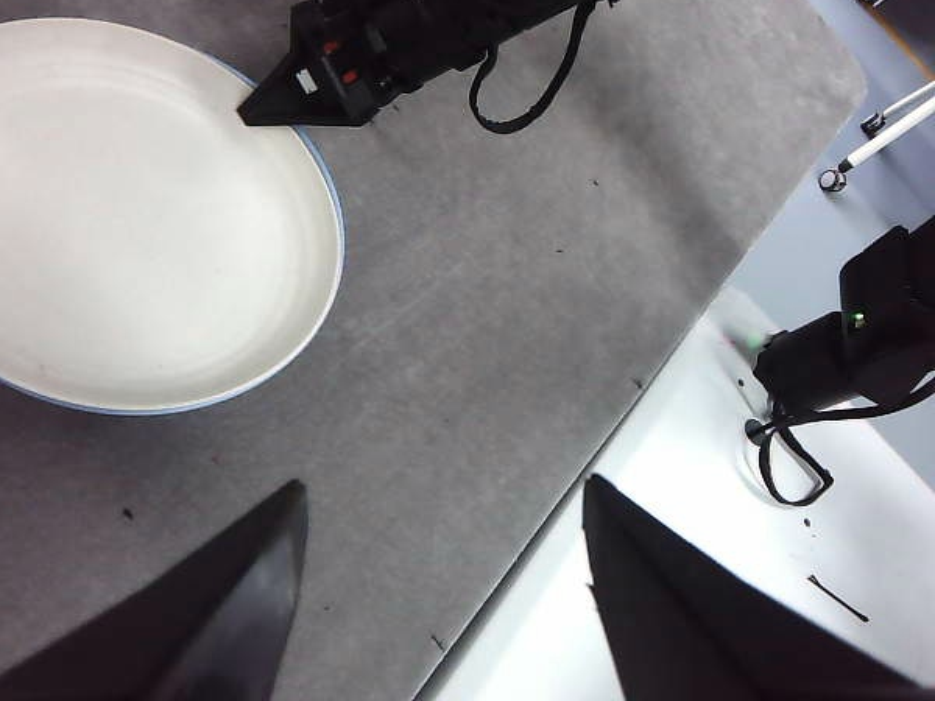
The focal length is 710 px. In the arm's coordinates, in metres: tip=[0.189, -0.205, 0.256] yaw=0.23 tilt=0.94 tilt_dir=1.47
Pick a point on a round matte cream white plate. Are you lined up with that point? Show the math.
Round matte cream white plate: at (144, 242)
Spot straight below the gripper: (238, 640)
Gap right in the picture ≈ -0.073 m
Gap up in the picture ≈ 0.166 m
Picture right, in the arm's axes = (cos(yaw), sin(yaw)) = (cos(0.23), sin(0.23)) = (0.974, 0.228)
Picture up, in the arm's axes = (-sin(yaw), cos(yaw)) = (-0.228, 0.974)
Move = gap right × picture right + gap up × picture up = -0.073 × (0.974, 0.228) + 0.166 × (-0.228, 0.974) = (-0.109, 0.145) m
Target = tip + move = (0.189, -0.205) + (-0.109, 0.145) = (0.080, -0.060) m
Distance to move = √((-0.109)² + 0.145²) = 0.181 m
Lined up (within 0.02 m)? 0.181 ≥ 0.02, so no
